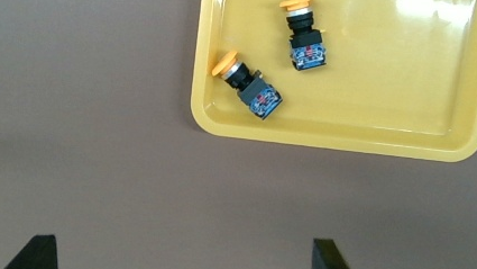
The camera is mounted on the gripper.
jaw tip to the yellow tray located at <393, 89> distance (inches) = 16.1
